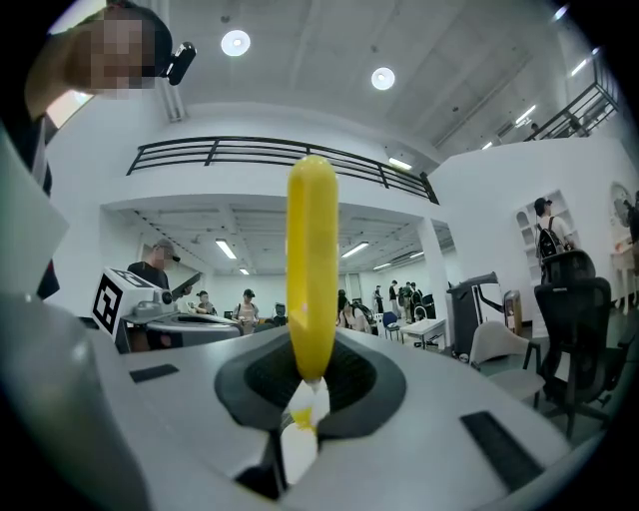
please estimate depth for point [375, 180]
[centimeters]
256 centimeters from the camera.
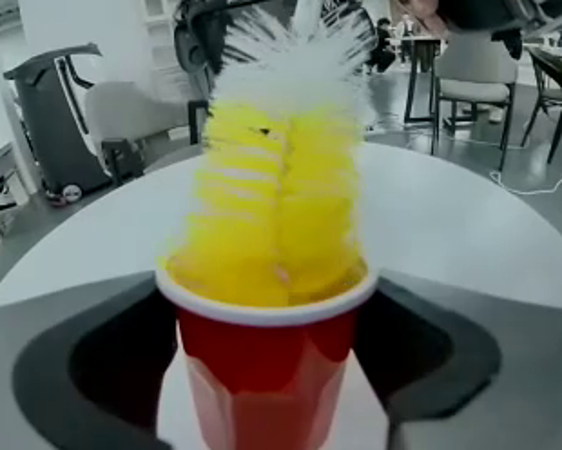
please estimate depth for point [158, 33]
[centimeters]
221 centimeters from the camera.
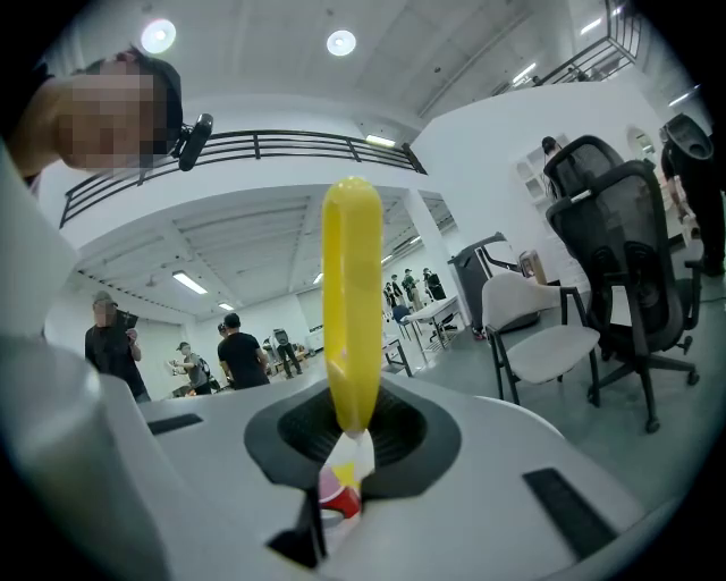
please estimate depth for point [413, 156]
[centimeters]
315 centimeters from the camera.
